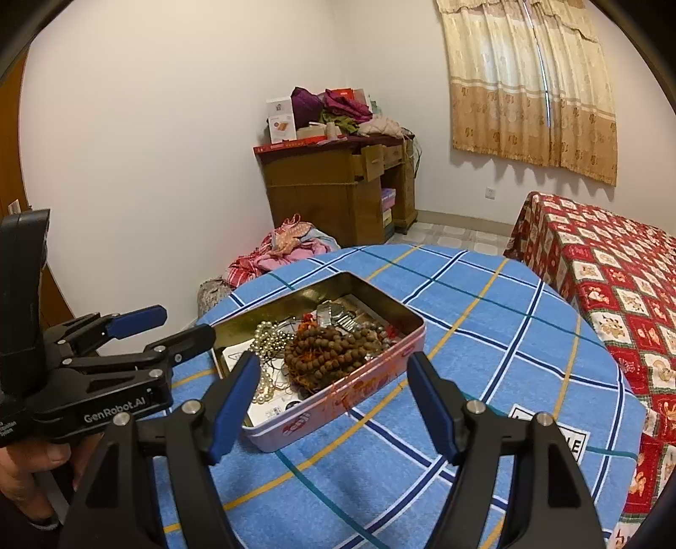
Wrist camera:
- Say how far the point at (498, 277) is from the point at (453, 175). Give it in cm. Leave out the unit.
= 193.2
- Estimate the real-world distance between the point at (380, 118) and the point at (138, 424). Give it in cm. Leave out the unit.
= 182.6
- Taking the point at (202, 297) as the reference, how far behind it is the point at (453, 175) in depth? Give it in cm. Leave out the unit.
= 70.0
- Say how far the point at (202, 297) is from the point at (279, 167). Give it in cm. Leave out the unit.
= 80.5
